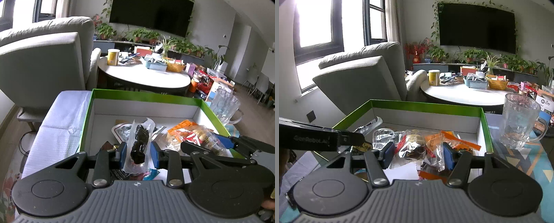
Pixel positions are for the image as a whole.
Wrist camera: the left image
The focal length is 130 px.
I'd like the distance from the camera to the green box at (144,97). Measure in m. 0.285m from the camera.
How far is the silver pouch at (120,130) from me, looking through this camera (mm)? Maybe 243mm.
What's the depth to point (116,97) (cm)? Depth: 27.3cm.
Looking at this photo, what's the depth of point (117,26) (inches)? Roughly 77.9in from the viewpoint.
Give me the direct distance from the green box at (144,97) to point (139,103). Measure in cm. Best guess: 1.8cm.
